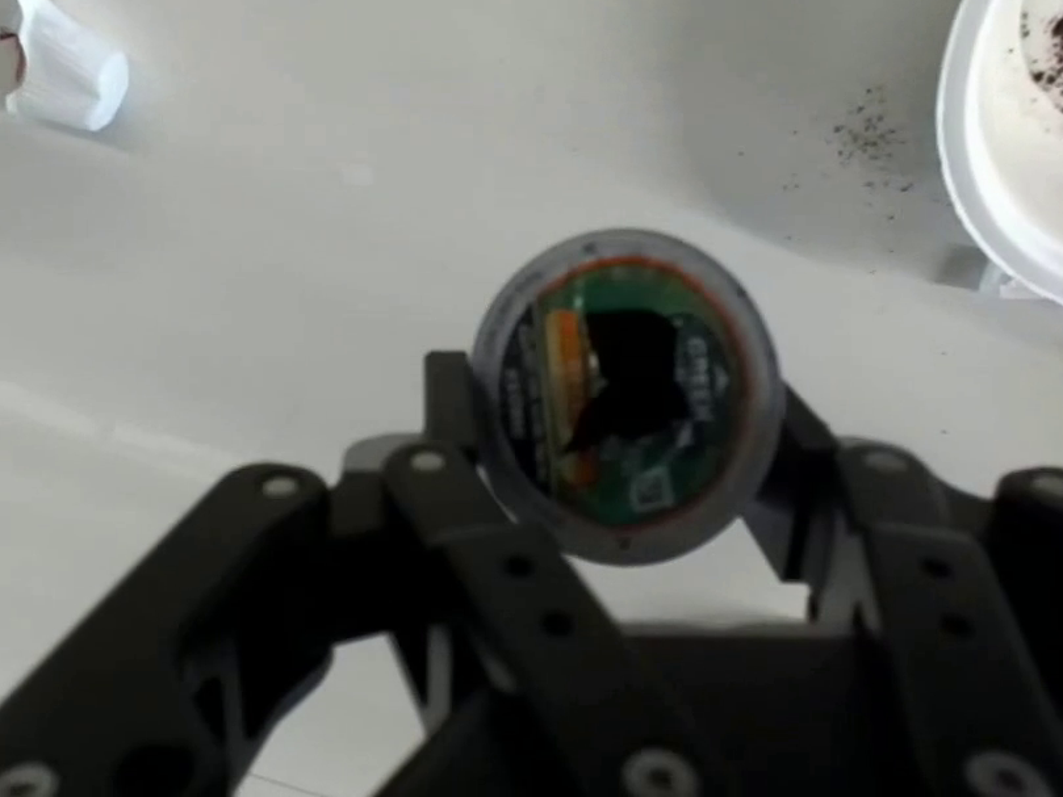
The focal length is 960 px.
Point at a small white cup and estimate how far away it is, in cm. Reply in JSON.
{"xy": [71, 61], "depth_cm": 29.6}
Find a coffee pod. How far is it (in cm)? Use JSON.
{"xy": [627, 397], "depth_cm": 14.8}
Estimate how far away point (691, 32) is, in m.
0.293
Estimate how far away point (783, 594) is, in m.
0.404
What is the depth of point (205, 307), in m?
0.362
